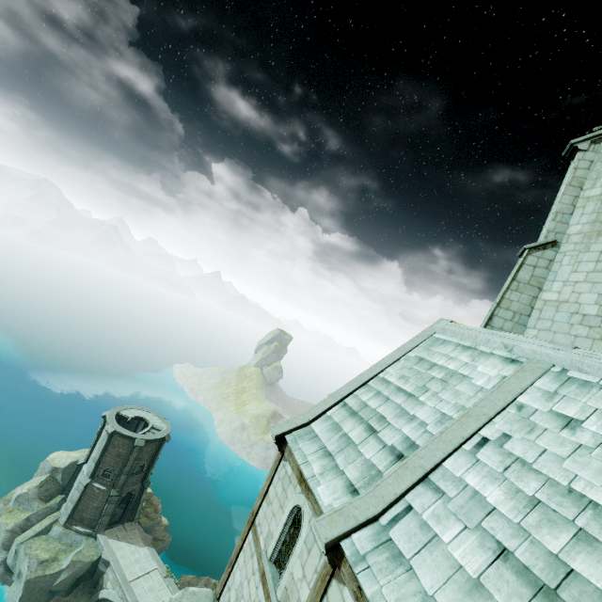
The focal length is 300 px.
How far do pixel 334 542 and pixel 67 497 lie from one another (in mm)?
40251

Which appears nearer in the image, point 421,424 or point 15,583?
point 421,424

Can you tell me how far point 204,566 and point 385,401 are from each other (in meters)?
53.1

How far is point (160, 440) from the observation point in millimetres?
33312

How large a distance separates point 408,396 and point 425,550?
13.2 ft

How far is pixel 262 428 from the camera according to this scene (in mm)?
72438

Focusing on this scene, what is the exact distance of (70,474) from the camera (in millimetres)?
33812

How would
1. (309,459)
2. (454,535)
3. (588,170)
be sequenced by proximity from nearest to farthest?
(454,535), (309,459), (588,170)

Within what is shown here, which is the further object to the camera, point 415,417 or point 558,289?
point 558,289

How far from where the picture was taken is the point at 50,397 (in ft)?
220

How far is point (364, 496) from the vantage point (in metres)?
6.60

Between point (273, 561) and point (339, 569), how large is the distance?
338 cm

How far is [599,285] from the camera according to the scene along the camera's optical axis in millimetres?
9062

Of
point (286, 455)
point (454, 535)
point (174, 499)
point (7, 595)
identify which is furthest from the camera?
point (174, 499)

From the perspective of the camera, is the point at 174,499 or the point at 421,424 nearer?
the point at 421,424

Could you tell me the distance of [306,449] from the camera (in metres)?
8.73

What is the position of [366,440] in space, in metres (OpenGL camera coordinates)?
(1.77, -3.78, -8.14)

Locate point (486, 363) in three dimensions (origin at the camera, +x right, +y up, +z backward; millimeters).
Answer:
(5289, -1781, -8570)

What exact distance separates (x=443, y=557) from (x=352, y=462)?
2.86 metres

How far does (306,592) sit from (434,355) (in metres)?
7.18

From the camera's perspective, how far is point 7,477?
46.0 meters

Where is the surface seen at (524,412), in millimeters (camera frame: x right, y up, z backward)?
(5001, -2495, -6738)

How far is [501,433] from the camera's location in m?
6.55
